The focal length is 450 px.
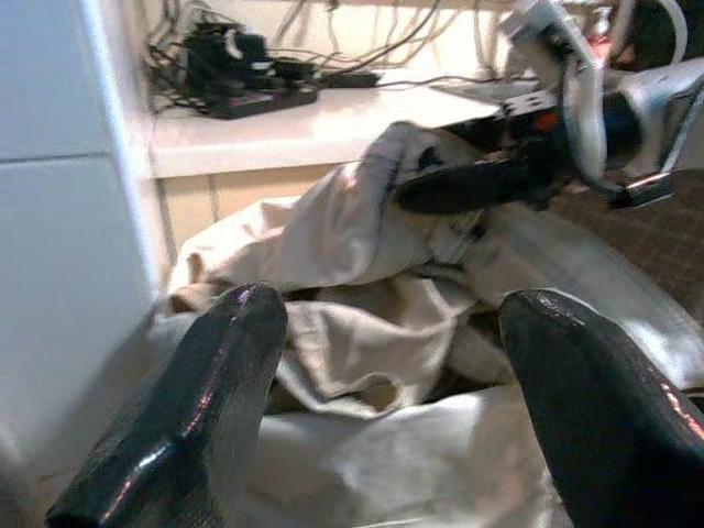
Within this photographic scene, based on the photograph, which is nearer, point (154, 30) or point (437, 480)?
point (437, 480)

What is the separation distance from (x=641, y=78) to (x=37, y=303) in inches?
15.77

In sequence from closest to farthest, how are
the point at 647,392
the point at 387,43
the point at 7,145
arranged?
1. the point at 647,392
2. the point at 7,145
3. the point at 387,43

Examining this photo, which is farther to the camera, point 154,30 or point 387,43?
point 387,43

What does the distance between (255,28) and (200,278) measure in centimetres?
81.8

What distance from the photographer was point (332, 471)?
269mm

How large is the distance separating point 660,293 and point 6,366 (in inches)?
17.03

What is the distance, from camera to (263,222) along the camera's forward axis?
0.514 metres

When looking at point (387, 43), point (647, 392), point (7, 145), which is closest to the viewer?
point (647, 392)

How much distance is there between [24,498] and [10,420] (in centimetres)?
7.5

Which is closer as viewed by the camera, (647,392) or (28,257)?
(647,392)

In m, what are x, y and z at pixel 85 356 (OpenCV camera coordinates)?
(-0.207, 0.070, 0.337)

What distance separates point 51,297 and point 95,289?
27mm

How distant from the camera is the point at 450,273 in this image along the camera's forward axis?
312mm

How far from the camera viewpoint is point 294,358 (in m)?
0.256

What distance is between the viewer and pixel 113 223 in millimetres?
304

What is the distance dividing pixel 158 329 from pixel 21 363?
0.115 meters

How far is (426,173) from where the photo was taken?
0.267m

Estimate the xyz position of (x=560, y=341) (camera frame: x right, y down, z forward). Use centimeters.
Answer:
(3.6, 1.3, 7.7)

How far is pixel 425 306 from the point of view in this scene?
276mm

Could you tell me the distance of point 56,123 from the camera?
0.262 metres

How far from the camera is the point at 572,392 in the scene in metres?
0.073

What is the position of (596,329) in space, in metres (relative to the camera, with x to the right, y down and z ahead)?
(0.040, 0.011, 0.074)
